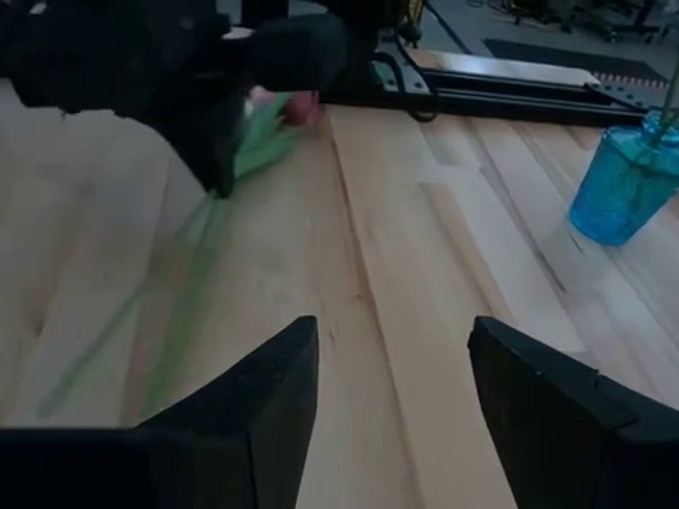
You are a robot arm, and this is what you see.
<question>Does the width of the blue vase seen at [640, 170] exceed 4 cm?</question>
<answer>yes</answer>
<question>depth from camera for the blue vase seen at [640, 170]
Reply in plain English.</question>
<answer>The z-distance from the camera to the blue vase seen at [640, 170] is 33.7 cm.</answer>
